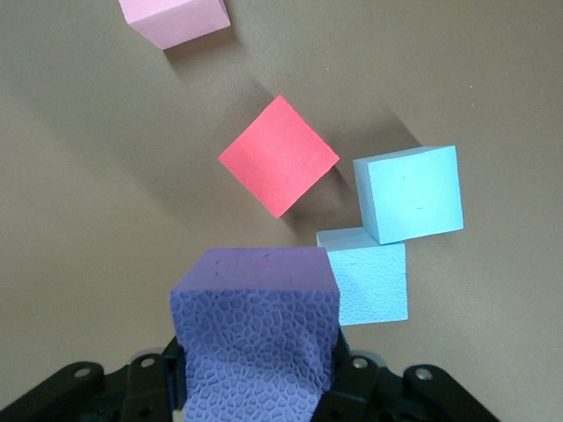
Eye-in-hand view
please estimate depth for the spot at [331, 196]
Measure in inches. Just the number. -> 11.8
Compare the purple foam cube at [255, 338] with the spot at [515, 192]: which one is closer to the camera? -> purple foam cube at [255, 338]
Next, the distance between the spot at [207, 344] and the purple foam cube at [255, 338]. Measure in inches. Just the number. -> 0.7
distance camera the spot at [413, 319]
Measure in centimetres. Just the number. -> 31.9
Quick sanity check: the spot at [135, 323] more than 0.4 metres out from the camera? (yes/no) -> no
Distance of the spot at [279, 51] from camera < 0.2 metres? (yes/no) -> no
